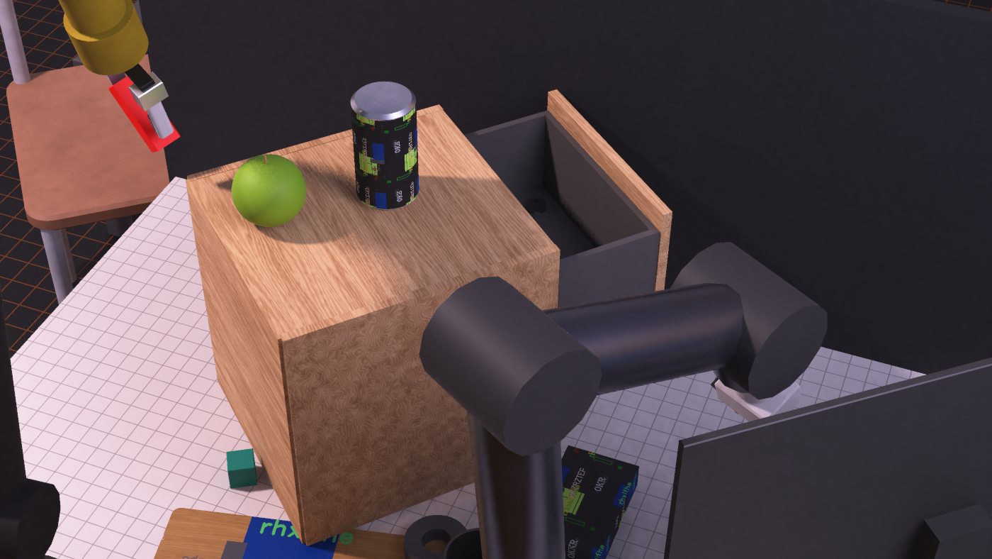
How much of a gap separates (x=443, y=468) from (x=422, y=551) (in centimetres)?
10.0

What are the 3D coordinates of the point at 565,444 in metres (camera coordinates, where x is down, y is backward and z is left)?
(0.190, -1.751, -0.081)

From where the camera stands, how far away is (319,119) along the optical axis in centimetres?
195.2

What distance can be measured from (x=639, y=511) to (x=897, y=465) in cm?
47.5

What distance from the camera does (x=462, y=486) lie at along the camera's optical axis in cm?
170.0

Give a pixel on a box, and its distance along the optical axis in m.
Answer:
[594, 501], 1.644 m

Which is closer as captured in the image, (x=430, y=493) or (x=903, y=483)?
(x=903, y=483)

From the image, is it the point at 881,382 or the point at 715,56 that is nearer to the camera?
the point at 715,56

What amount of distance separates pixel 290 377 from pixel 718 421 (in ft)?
1.839

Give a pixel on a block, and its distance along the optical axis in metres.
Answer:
[241,468], 1.680 metres

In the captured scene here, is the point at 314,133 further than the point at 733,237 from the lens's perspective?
Yes

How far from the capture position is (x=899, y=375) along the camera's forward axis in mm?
1839

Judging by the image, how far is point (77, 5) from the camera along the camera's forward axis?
1427mm

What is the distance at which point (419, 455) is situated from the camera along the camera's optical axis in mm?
1631

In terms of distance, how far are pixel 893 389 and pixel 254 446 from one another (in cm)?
80.6

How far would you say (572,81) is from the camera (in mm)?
1764

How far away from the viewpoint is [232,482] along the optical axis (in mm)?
1689

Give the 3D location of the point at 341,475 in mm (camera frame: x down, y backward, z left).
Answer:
(206, -1591, 162)

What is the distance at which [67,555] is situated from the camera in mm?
1625
